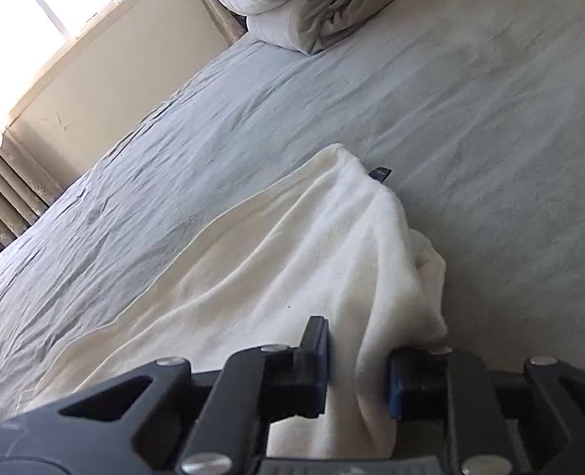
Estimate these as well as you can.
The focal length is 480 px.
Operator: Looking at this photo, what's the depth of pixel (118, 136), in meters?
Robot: 2.456 m
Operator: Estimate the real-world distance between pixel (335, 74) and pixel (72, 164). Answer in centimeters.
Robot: 236.0 cm
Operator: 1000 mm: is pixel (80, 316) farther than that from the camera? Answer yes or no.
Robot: no
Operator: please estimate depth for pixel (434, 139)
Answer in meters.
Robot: 0.282 m
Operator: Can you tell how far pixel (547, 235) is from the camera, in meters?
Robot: 0.172 m
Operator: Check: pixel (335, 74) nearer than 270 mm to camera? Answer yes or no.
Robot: no
